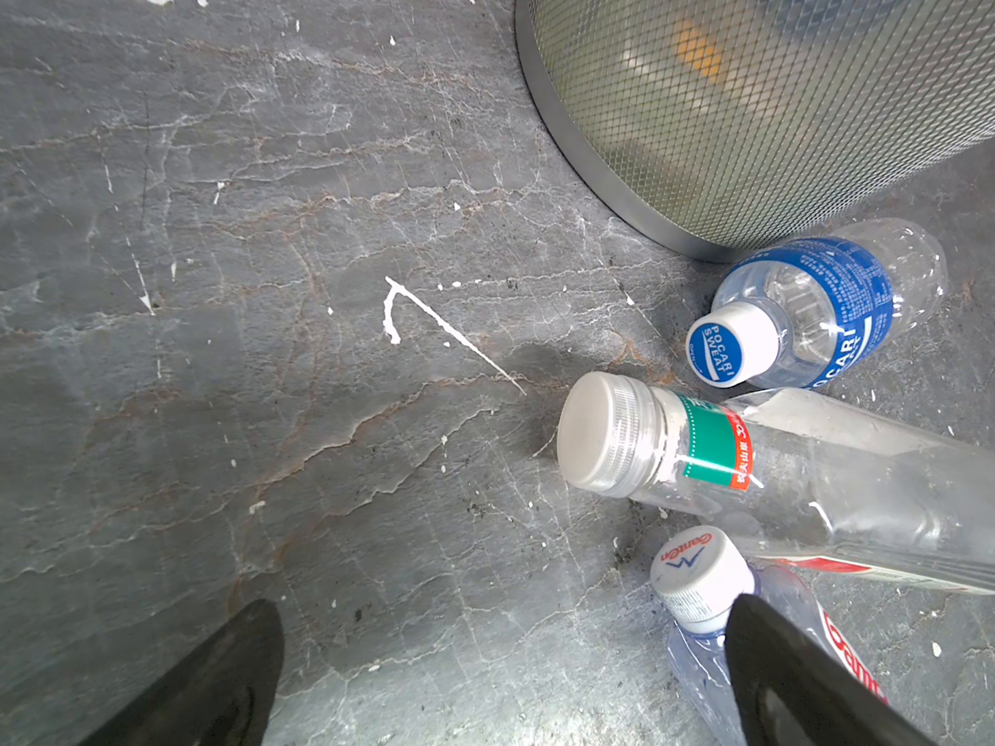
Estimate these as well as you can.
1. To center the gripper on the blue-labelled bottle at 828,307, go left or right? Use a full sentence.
For alignment with the blue-labelled bottle at 828,307, the direction of travel is right.
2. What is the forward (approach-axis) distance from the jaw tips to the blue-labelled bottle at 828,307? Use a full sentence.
Along the gripper's pointing direction, the blue-labelled bottle at 828,307 lies ahead of the fingertips by 4.5 inches.
